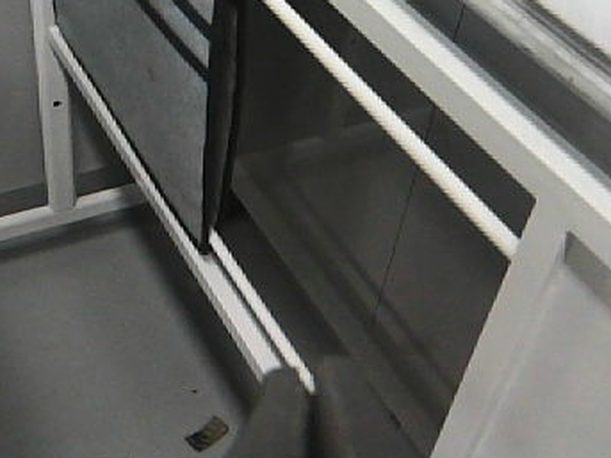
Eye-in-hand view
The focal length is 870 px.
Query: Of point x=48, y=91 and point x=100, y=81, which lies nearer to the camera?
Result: point x=100, y=81
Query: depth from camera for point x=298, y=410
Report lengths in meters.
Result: around 0.098 m
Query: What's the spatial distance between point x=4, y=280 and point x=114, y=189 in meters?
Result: around 0.209 m
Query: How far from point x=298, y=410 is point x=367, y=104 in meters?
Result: around 0.391 m
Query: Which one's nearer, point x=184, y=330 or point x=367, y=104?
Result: point x=367, y=104
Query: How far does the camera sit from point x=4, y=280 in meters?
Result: around 1.314 m
